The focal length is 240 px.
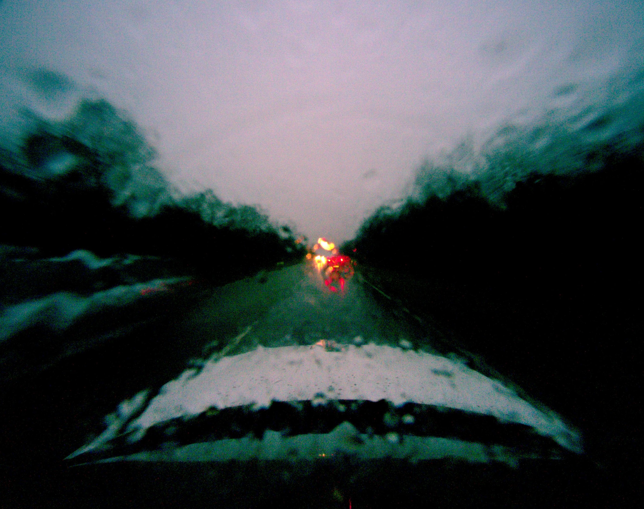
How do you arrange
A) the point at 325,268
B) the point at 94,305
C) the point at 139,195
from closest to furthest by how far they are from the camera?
the point at 94,305 → the point at 139,195 → the point at 325,268

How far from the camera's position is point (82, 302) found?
2.87m

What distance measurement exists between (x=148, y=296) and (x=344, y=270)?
734 inches

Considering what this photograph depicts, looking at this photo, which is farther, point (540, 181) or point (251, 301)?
point (540, 181)

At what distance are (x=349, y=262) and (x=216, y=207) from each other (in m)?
16.9

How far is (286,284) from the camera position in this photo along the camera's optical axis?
12.6m

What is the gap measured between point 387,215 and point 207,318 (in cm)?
3411

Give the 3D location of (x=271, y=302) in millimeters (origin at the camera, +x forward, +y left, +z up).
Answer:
(7856, 1781, -1586)

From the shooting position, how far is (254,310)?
687 cm

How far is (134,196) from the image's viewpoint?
45.5 ft

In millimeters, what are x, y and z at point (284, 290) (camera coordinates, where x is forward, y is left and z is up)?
(10672, 1849, -1627)

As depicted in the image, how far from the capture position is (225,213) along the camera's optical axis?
85.3 feet

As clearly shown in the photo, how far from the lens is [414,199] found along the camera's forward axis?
742 inches

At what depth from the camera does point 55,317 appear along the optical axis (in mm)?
2628

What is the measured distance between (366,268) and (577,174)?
16.9 metres

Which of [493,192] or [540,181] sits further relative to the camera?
[493,192]

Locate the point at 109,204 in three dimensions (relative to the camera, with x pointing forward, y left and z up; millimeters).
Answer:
(11475, 10316, 2270)

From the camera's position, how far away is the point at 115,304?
126 inches

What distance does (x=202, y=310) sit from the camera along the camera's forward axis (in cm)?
541

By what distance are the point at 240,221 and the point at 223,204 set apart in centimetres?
239

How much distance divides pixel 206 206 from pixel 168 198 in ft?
32.9

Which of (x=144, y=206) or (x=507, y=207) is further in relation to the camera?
(x=144, y=206)

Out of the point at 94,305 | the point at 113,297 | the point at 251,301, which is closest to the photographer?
the point at 94,305
